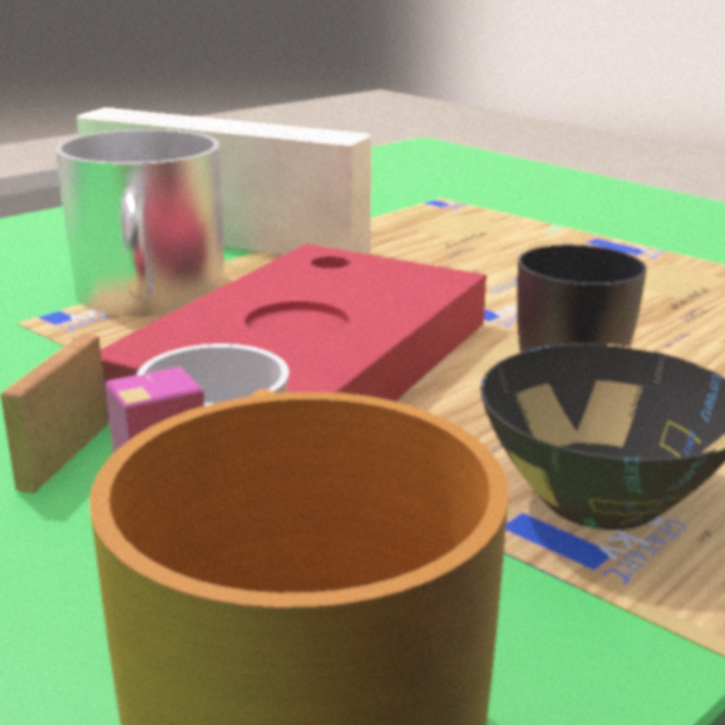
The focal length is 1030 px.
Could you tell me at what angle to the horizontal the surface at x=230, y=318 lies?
Approximately 0 deg
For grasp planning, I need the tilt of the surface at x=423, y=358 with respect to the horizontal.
Approximately 90 deg
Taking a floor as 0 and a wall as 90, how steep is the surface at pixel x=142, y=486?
Approximately 90 deg
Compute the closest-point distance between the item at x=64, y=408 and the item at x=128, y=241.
Approximately 80 mm
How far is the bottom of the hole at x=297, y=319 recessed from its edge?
Approximately 4 mm
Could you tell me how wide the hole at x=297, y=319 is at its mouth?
Approximately 45 mm
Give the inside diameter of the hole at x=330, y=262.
Approximately 20 mm
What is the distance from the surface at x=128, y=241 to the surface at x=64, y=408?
Approximately 116 mm
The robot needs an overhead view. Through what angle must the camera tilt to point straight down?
Approximately 66 deg
